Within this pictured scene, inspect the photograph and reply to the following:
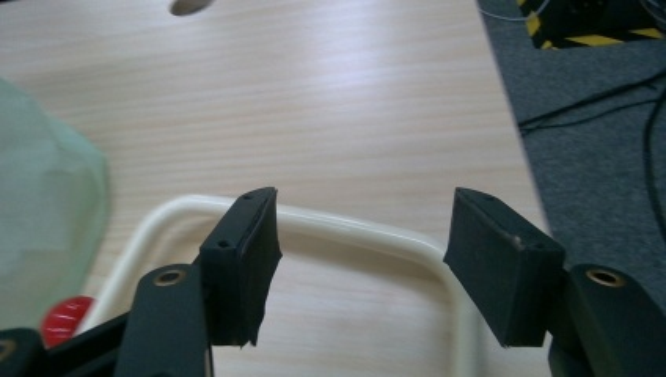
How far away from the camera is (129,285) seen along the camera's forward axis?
6.71 inches

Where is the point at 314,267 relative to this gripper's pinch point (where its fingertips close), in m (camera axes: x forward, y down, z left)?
(0.053, 0.032, 0.017)

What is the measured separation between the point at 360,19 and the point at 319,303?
215 mm

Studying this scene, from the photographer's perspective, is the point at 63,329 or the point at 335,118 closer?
the point at 63,329

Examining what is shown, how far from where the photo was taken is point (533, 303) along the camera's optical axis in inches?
2.86

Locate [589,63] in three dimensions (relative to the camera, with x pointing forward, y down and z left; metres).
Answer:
(1.083, -0.399, -0.823)

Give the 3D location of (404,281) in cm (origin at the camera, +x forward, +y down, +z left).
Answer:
(15.4, 4.2, -3.2)

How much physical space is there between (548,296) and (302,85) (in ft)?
0.66

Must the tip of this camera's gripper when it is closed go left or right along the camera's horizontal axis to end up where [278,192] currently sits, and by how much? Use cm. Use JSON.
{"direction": "left", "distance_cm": 3.9}

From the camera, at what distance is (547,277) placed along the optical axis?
70 millimetres

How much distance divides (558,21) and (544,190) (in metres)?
0.72

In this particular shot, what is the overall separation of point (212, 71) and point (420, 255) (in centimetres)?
21.3

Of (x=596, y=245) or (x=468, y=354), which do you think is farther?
(x=596, y=245)

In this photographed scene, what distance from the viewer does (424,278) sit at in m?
0.15

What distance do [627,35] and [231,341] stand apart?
153.7 cm

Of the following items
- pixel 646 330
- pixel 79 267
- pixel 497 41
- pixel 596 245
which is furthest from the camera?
pixel 497 41

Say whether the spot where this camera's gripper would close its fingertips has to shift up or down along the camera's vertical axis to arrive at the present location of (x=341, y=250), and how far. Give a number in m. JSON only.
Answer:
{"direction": "down", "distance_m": 0.024}

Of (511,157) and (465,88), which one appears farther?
(465,88)

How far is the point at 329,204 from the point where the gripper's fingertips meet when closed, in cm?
7.1

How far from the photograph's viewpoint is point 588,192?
86.9 centimetres

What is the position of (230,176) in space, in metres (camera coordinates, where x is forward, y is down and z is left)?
(0.205, -0.007, 0.061)

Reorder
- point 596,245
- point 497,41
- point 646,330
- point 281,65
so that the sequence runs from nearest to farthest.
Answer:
1. point 646,330
2. point 281,65
3. point 596,245
4. point 497,41

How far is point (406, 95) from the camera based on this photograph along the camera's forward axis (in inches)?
8.39

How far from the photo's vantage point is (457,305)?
0.14m

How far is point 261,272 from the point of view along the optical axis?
0.08 m

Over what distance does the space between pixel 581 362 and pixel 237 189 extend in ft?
0.57

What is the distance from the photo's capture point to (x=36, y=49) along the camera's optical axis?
0.35m
